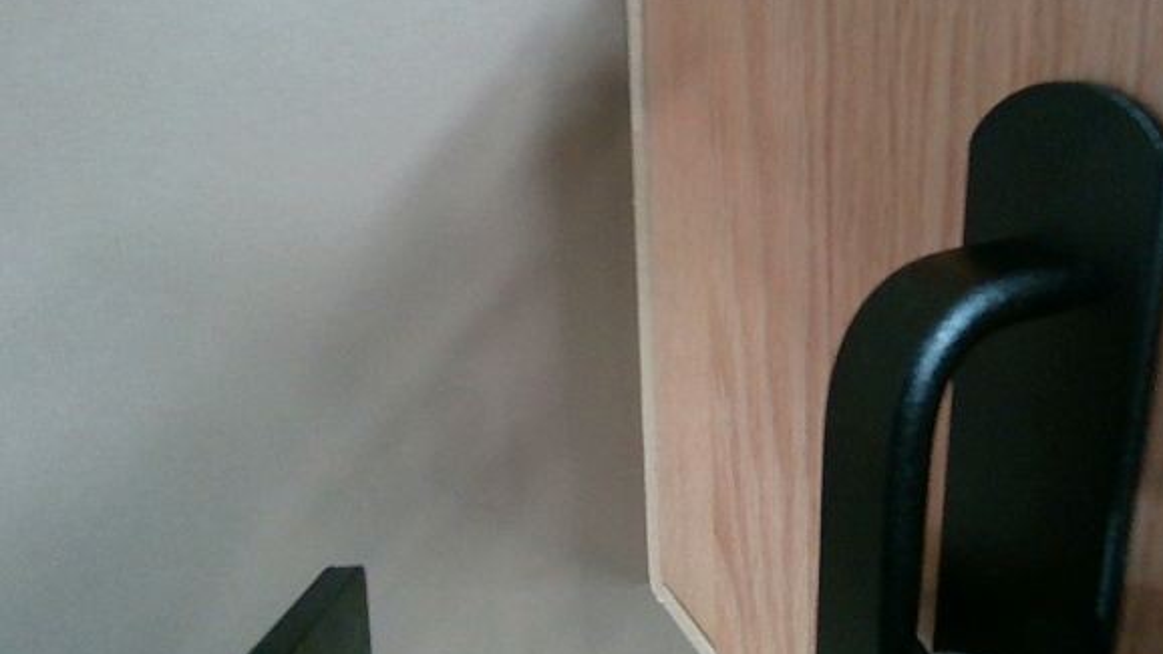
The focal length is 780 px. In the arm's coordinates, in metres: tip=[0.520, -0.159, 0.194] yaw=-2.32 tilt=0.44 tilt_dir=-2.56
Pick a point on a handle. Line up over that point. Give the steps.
Handle: pixel (886, 461)
Going straight down, the gripper lands at: (431, 306)
Offset right in the picture ≈ 0.016 m
Offset up in the picture ≈ 0.046 m (measured parallel to the ground, though from here the point appears below the landing spot)
Picture right, in the arm's axes = (cos(yaw), sin(yaw)) = (cos(-2.32), sin(-2.32)) = (-0.681, -0.732)
Picture up, in the arm's axes = (-sin(yaw), cos(yaw)) = (0.732, -0.681)
Move = offset right * picture right + offset up * picture up = 0.016 * (-0.681, -0.732) + 0.046 * (0.732, -0.681) = (0.023, -0.043) m
Target = tip + move = (0.520, -0.159) + (0.023, -0.043) = (0.543, -0.202) m
Length of the move = sqrt(0.023^2 + (-0.043)^2) = 0.049 m
Lined up before moving (within 0.02 m)? 0.049 >= 0.02, so no
